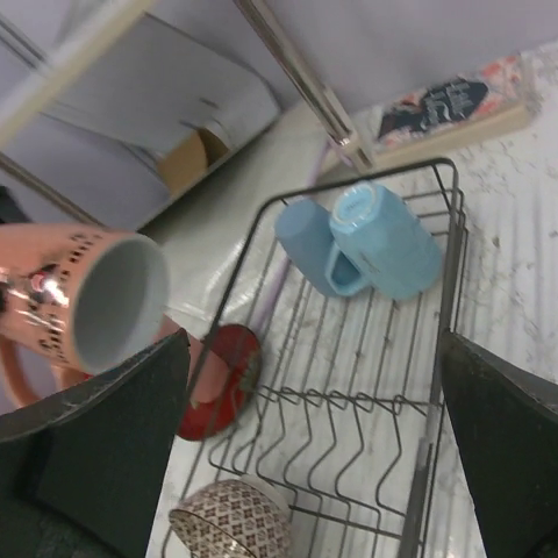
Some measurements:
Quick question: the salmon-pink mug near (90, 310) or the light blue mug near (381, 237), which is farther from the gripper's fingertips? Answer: The light blue mug
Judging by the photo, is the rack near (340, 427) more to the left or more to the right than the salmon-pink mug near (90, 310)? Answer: Right
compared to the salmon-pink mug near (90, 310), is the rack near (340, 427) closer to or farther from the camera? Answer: Farther
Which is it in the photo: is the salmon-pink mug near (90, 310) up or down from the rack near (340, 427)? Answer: Up
